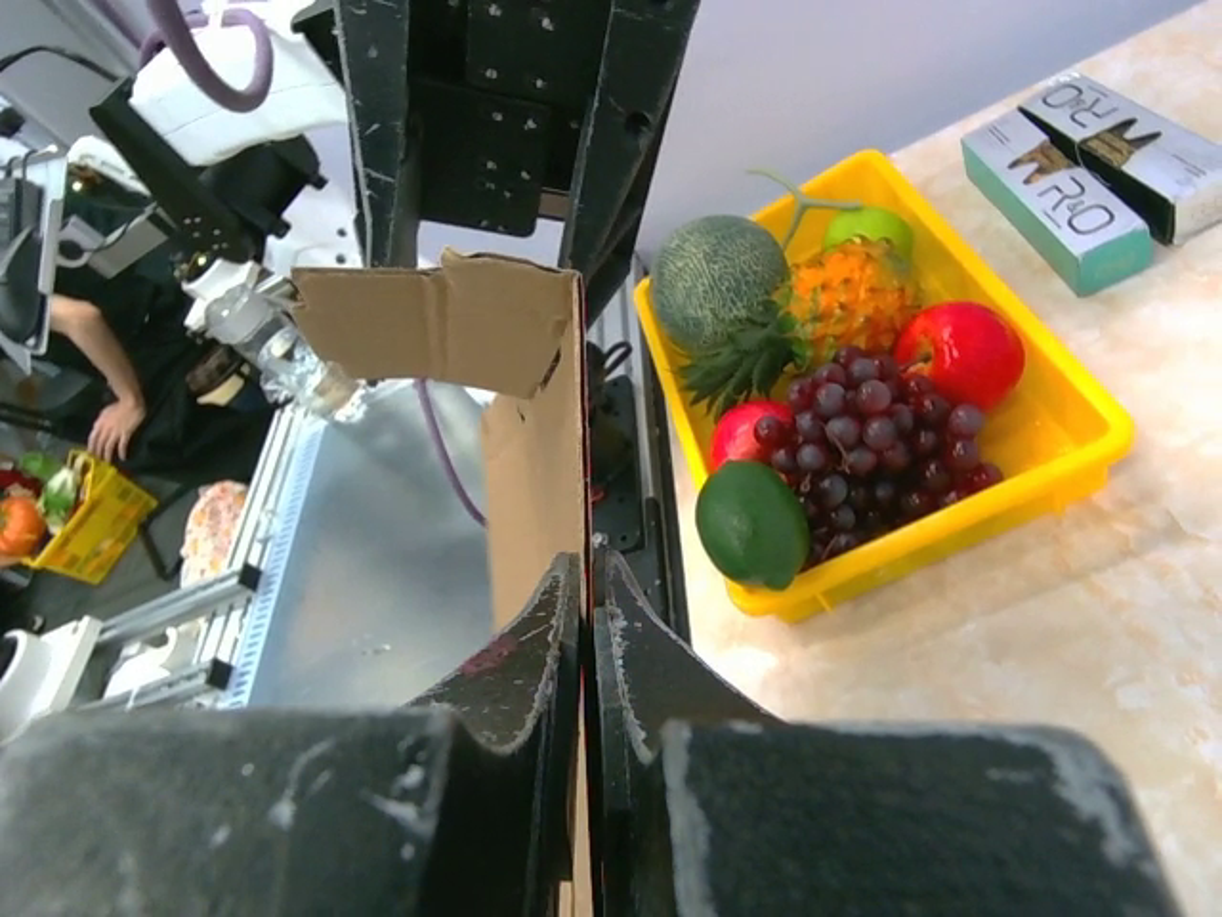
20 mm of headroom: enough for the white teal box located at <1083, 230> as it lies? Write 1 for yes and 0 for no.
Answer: 0
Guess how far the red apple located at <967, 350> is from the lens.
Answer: The red apple located at <967, 350> sits about 465 mm away.
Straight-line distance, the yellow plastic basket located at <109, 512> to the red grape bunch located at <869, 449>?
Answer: My estimate is 3403 mm.
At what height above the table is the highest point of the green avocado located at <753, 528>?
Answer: It reaches 115 mm.
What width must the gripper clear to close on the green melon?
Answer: My estimate is 113 mm.
